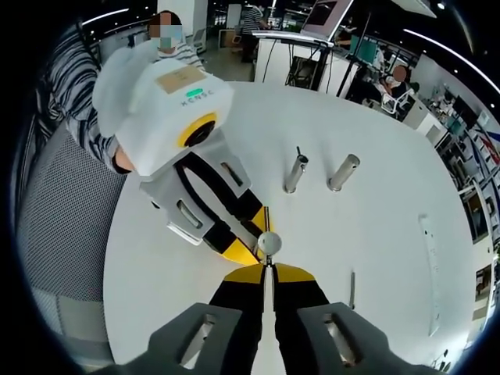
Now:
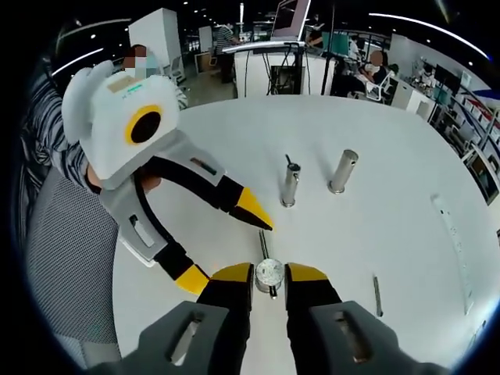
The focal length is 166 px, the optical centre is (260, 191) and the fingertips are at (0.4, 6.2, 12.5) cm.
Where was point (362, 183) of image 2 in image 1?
[359, 186]
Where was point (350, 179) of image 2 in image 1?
[348, 180]
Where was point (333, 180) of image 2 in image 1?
[333, 178]
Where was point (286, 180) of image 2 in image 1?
[292, 169]
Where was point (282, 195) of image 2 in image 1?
[285, 181]
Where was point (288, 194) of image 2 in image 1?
[291, 181]
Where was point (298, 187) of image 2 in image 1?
[302, 177]
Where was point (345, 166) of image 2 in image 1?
[346, 168]
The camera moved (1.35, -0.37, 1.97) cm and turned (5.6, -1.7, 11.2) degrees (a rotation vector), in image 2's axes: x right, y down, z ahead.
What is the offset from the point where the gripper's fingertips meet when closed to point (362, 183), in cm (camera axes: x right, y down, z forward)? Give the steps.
In image 1: (359, 186)
Lens distortion: too large to triangulate
Depth ≈ 22.8 cm
Right of the camera ≈ 16.1 cm
Down from the camera ≈ -1.3 cm
From the fingertips = (right, down, depth) − fingertips = (16.1, -1.3, 22.8) − (0.4, 6.2, 12.5) = (15.7, -7.5, 10.3) cm
Would closing now pinch that exact spot? no
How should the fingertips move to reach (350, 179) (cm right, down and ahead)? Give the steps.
In image 1: (348, 180)
Lens distortion: too large to triangulate
Depth ≈ 23.2 cm
Right of the camera ≈ 14.0 cm
Down from the camera ≈ -1.9 cm
From the fingertips = (right, down, depth) − fingertips = (14.0, -1.9, 23.2) − (0.4, 6.2, 12.5) = (13.6, -8.1, 10.7) cm
Would closing now pinch that exact spot? no
